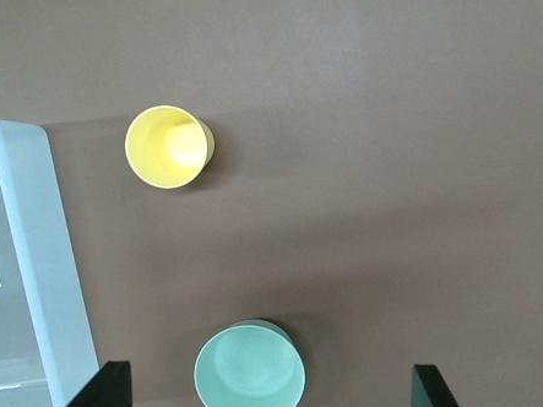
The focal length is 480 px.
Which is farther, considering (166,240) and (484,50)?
(166,240)

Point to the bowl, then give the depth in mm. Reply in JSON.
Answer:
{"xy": [250, 376], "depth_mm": 573}

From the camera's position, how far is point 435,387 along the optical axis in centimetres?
12.9

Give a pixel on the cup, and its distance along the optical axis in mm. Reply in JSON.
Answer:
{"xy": [168, 148], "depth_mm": 529}

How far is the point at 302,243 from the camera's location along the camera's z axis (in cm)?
53.6

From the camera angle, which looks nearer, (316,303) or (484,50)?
(484,50)

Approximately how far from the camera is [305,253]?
1.764ft

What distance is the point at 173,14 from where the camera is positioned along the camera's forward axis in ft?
1.661

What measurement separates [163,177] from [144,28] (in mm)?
163

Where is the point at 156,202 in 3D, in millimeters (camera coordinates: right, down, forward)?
(-128, -1, 544)

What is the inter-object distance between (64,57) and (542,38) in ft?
1.679

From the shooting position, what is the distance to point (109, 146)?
21.17 inches

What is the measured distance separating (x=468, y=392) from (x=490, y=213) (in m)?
0.216

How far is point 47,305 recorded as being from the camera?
0.491 m

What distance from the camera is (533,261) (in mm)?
515

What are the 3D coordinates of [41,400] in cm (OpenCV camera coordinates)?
(-27.1, 23.2, 58.3)

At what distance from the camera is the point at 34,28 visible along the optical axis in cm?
52.2

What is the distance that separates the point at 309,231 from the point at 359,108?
0.146 meters

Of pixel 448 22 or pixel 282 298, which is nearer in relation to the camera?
pixel 448 22
